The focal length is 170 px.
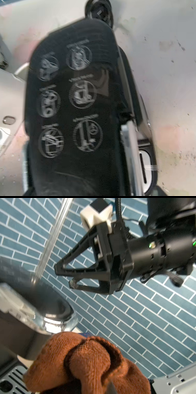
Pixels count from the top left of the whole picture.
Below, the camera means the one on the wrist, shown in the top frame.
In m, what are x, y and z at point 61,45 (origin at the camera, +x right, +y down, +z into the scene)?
(-0.034, -0.045, 0.159)

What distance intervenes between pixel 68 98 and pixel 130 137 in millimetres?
55

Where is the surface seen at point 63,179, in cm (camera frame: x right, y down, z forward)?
(-2.6, 5.5, 12.6)

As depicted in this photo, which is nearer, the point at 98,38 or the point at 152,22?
the point at 98,38

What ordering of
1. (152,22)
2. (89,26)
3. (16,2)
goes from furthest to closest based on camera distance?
(16,2), (152,22), (89,26)

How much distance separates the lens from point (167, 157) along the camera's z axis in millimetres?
333

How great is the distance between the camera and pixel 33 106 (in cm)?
14.9

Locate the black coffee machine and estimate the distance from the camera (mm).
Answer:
(74,108), 136 mm

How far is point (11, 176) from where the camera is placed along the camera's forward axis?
40.9 centimetres

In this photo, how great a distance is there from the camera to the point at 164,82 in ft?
1.202

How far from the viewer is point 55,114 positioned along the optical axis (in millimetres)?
139

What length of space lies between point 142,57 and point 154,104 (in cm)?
10.2

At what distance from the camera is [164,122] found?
1.146 feet

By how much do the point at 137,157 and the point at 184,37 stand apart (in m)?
0.336

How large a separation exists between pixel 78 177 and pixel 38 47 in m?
0.121

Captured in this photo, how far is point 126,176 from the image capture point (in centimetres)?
11.9

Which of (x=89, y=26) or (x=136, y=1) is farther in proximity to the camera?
(x=136, y=1)

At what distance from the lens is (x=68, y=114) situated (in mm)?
136
